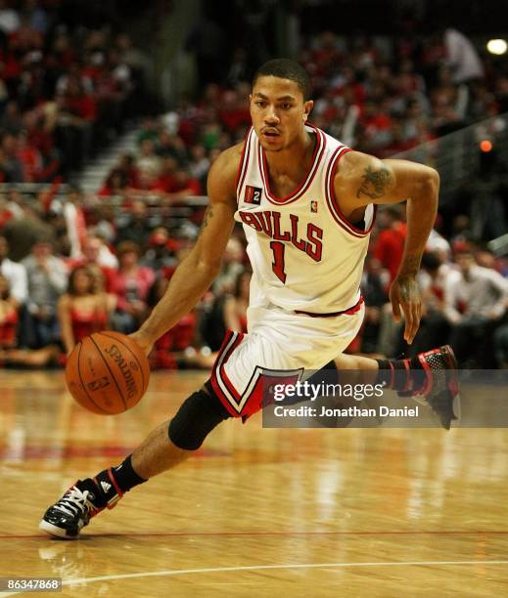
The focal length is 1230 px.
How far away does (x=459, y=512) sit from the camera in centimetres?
589

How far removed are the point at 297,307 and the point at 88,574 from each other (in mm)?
1555

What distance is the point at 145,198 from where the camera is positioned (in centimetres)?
1705

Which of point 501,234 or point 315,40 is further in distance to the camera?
point 315,40

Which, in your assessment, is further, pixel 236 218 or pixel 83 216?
pixel 83 216

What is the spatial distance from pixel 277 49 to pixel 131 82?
10.4 feet

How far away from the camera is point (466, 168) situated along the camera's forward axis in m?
17.6

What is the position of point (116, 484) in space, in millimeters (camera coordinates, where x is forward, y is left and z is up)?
(5254, 588, -795)

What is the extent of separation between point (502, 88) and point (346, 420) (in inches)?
443

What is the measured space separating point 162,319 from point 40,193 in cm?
1183

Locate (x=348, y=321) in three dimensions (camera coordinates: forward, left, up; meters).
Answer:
(5.52, -0.43, -0.10)

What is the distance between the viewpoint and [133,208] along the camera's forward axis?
54.3 feet

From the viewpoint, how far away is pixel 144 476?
5246 millimetres

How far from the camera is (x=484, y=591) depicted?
4254 mm

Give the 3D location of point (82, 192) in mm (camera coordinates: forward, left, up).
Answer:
(17500, 2446, 1531)

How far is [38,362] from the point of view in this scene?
46.0 feet

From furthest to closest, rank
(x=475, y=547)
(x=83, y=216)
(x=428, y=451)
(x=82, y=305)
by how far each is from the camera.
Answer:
1. (x=83, y=216)
2. (x=82, y=305)
3. (x=428, y=451)
4. (x=475, y=547)

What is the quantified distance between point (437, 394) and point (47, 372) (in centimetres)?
827

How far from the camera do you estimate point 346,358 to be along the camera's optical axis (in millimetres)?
5941

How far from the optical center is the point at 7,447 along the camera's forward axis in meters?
7.91

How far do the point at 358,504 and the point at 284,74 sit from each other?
2199mm

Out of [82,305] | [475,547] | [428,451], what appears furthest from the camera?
[82,305]

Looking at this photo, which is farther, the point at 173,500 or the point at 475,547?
the point at 173,500
